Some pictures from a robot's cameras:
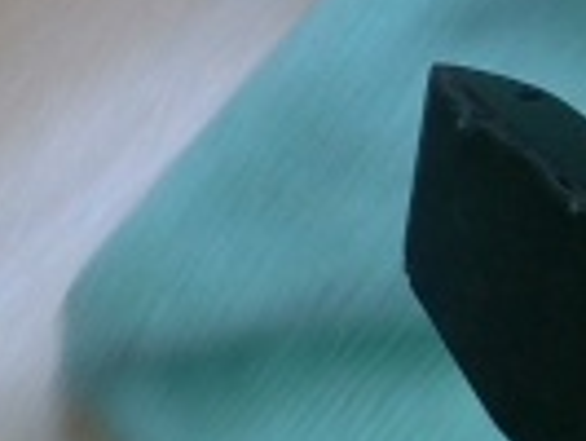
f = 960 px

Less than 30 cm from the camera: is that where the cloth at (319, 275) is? Yes
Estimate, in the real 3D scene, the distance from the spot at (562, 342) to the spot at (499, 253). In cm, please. 1.2 cm
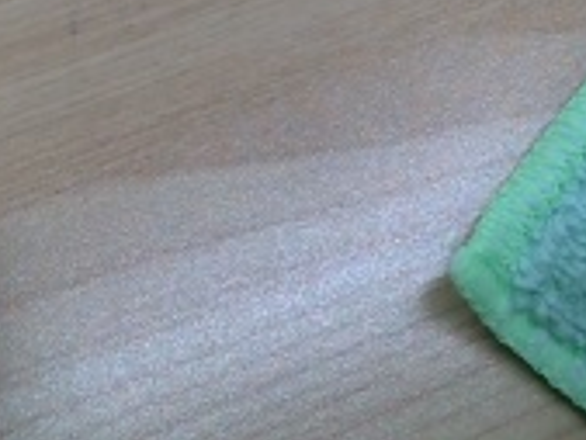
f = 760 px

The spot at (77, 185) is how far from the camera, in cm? 10.1 cm
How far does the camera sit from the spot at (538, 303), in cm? 8.9 cm
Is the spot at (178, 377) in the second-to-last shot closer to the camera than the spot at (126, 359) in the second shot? No
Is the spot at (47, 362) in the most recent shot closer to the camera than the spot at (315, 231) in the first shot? Yes
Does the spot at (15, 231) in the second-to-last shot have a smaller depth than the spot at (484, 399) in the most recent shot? No
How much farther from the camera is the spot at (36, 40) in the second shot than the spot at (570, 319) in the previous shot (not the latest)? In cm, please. 2.1 cm
